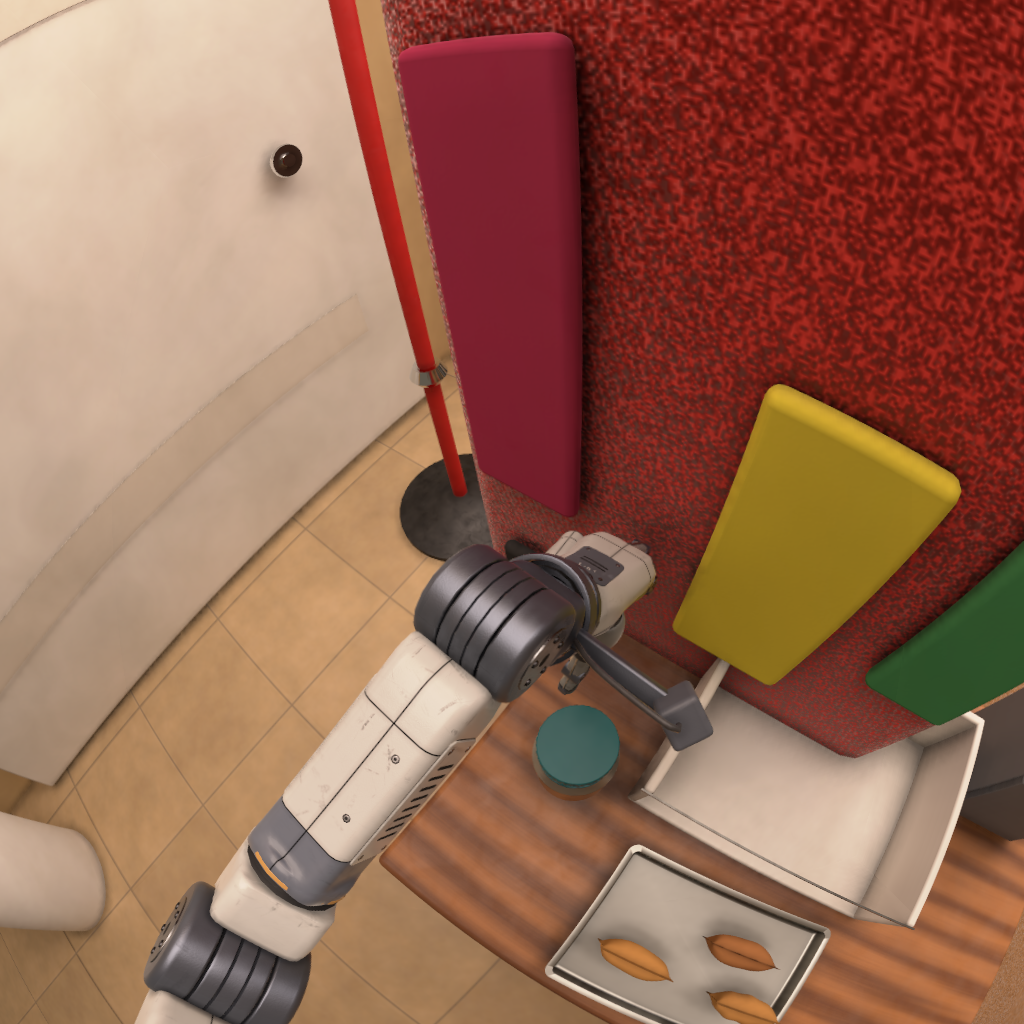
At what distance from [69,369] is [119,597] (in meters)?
0.721

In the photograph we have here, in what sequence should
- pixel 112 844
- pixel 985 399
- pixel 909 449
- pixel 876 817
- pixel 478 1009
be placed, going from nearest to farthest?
pixel 985 399 → pixel 909 449 → pixel 876 817 → pixel 478 1009 → pixel 112 844

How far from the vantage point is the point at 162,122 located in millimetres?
725

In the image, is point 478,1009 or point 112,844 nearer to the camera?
point 478,1009

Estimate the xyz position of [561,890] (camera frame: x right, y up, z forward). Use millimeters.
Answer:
(56, -431, 466)

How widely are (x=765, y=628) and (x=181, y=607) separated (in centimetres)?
172.0

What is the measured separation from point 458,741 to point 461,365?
0.985 feet

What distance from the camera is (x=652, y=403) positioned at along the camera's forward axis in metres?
0.341

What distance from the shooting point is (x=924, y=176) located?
130mm

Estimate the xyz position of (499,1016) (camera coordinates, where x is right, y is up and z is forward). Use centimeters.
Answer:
(-3.0, -122.0, 79.8)

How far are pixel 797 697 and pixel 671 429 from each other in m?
0.361

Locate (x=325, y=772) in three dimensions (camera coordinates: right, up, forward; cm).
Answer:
(-8.6, -12.0, 20.3)

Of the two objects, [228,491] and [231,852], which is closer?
[231,852]

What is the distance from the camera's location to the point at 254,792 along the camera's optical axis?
46.29 inches

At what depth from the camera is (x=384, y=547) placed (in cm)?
163.5

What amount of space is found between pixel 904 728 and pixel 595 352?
48.5cm

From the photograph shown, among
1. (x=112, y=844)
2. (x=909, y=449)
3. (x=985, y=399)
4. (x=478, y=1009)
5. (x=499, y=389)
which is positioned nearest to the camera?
(x=985, y=399)

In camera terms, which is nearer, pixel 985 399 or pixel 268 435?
pixel 985 399

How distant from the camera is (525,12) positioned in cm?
17.4

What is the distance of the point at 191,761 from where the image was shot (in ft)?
4.023

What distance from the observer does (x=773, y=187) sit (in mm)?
183

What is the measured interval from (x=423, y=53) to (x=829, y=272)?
0.818ft

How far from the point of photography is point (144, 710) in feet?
4.346
